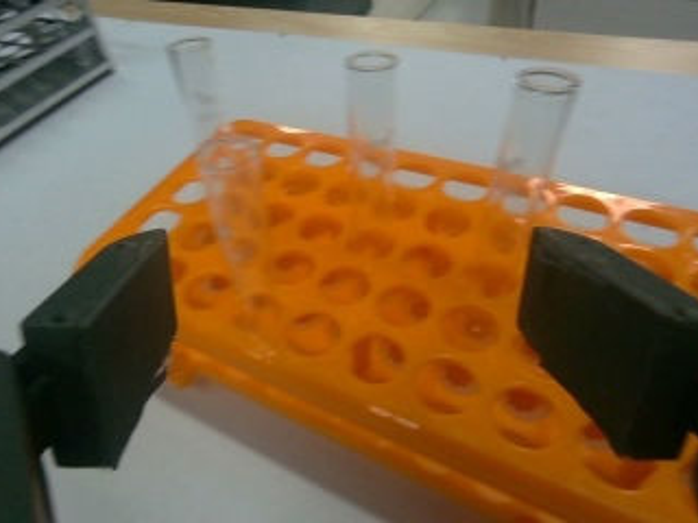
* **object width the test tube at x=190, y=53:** 1.5 cm
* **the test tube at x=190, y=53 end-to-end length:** 3.6 cm
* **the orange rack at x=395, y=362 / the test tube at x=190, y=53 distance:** 12.9 cm
